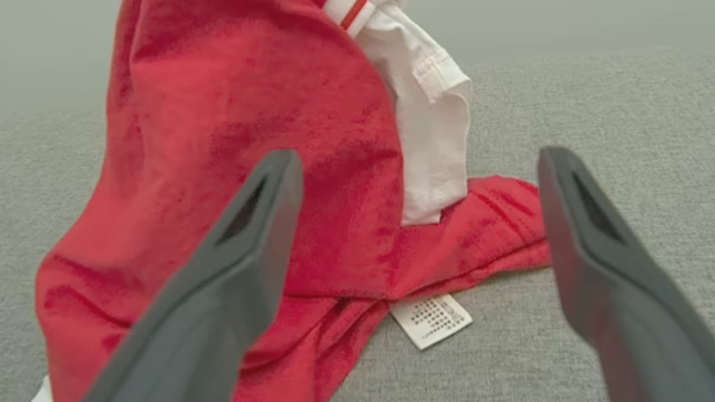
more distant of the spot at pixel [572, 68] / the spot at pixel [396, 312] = the spot at pixel [572, 68]
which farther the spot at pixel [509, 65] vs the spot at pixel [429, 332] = the spot at pixel [509, 65]
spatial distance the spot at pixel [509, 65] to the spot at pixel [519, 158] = 14 centimeters
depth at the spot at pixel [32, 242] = 35 centimeters
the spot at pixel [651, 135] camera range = 33 centimeters
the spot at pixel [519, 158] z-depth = 33 centimeters
